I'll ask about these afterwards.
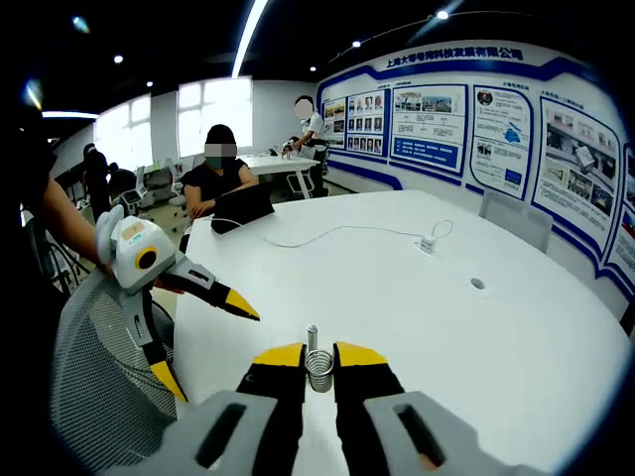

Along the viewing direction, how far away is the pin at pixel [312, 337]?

From where the picture was taken, the pin at pixel [312, 337] is about 23.2 centimetres away.

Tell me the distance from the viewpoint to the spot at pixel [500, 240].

The spot at pixel [500, 240] appears at a camera distance of 58.4 centimetres.

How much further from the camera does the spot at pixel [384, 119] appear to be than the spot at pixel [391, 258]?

Relative to the camera, the spot at pixel [384, 119] is deeper than the spot at pixel [391, 258] by 203.0 centimetres.

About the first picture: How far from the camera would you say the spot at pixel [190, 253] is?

The distance between the camera and the spot at pixel [190, 253] comes out to 47.8 centimetres.

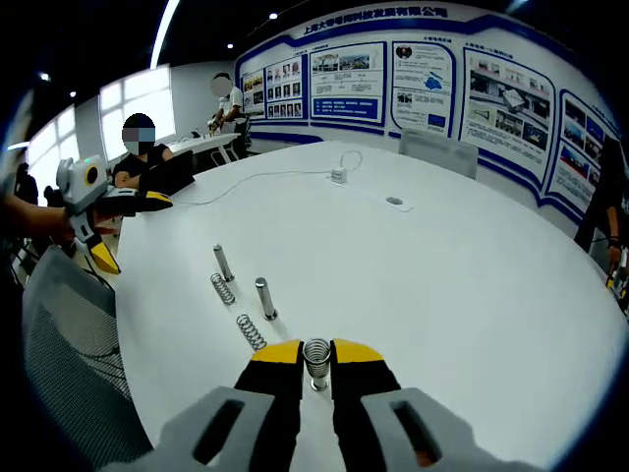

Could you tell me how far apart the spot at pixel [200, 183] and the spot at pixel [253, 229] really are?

Straight-line distance, the spot at pixel [200, 183] to the spot at pixel [253, 229]: 41.0 centimetres.

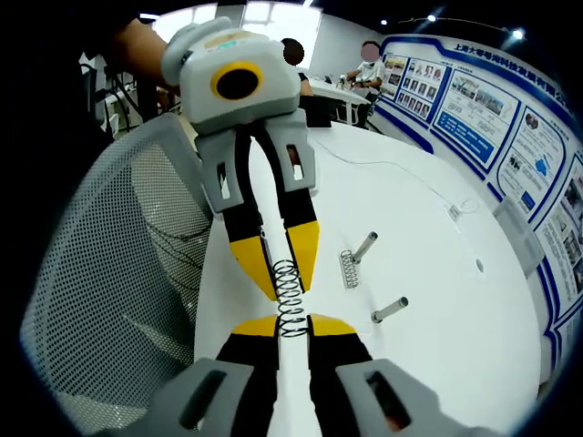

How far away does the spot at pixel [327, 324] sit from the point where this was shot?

Seen from the camera, the spot at pixel [327, 324] lies at a depth of 8.9 centimetres.

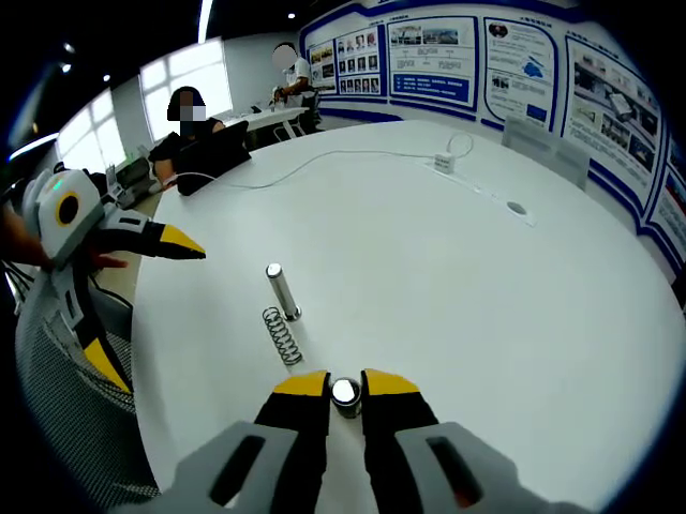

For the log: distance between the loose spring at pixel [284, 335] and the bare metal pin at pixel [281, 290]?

The Euclidean distance from the loose spring at pixel [284, 335] to the bare metal pin at pixel [281, 290] measures 3.9 centimetres.

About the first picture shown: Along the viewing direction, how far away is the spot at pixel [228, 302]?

The estimated depth of the spot at pixel [228, 302] from the camera is 21.5 centimetres.

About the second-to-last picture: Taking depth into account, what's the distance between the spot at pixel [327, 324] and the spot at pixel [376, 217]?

In the real scene, the spot at pixel [327, 324] and the spot at pixel [376, 217] are separated by 29.4 centimetres, point to point.

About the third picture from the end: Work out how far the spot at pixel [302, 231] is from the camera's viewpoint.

Along the camera's viewing axis, the spot at pixel [302, 231] is 36.0 centimetres out.

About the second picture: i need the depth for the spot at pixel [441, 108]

From where the picture was taken, the spot at pixel [441, 108] is about 138.5 centimetres away.

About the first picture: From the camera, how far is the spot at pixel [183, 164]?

The depth at the spot at pixel [183, 164] is 347.6 centimetres.

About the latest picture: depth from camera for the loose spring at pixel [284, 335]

Judging by eye, the loose spring at pixel [284, 335] is 17.2 centimetres from the camera.

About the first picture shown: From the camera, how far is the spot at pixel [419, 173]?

The camera is separated from the spot at pixel [419, 173] by 230.7 centimetres.

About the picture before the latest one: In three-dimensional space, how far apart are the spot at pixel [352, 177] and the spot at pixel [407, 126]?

Straight-line distance, the spot at pixel [352, 177] to the spot at pixel [407, 126]: 320.3 centimetres.

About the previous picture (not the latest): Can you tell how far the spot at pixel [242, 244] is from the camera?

The image puts the spot at pixel [242, 244] at a depth of 12.9 centimetres.

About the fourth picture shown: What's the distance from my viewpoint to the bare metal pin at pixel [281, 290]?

From the lens, the bare metal pin at pixel [281, 290] is about 16.3 centimetres away.

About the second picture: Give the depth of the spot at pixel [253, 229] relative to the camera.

Looking through the camera, the spot at pixel [253, 229] is about 36.8 centimetres away.

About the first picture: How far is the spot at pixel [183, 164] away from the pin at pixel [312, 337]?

The distance from the spot at pixel [183, 164] to the pin at pixel [312, 337] is 472.5 centimetres.

